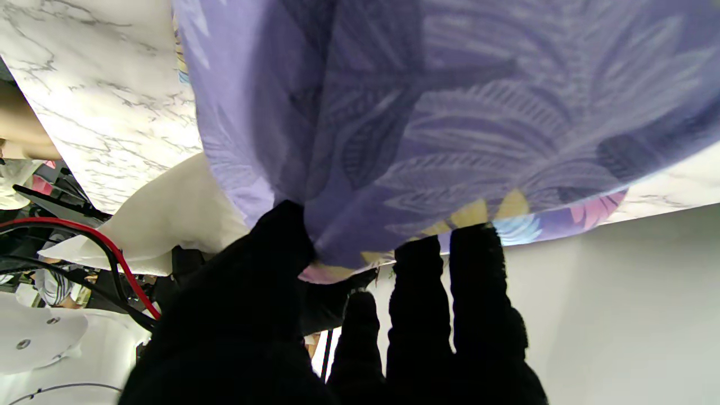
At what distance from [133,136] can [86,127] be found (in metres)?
0.063

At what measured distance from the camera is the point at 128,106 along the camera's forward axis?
1.134ft

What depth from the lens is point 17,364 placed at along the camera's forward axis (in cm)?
18.5

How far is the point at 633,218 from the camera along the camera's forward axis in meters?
0.398

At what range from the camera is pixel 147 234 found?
0.725 ft

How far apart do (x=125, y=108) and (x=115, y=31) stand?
0.409 ft

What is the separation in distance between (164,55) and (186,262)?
0.617 ft

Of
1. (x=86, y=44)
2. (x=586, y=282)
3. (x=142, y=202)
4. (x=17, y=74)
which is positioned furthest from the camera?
(x=586, y=282)

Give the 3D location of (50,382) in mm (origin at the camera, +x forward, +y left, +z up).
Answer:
(187, 188, -104)

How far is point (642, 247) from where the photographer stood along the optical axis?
1.327ft

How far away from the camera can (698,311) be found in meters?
0.334

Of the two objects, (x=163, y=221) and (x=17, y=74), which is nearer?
(x=163, y=221)

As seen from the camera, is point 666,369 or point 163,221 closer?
point 163,221

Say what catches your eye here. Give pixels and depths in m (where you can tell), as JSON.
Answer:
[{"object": "pillow", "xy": [180, 220], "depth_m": 0.221}, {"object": "pillowcase", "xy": [450, 113]}]

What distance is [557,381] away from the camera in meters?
0.412

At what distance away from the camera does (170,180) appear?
21.8cm

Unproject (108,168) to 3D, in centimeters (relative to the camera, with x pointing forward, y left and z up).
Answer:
(51.9, 41.6, 7.9)

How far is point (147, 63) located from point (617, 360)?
0.613 meters
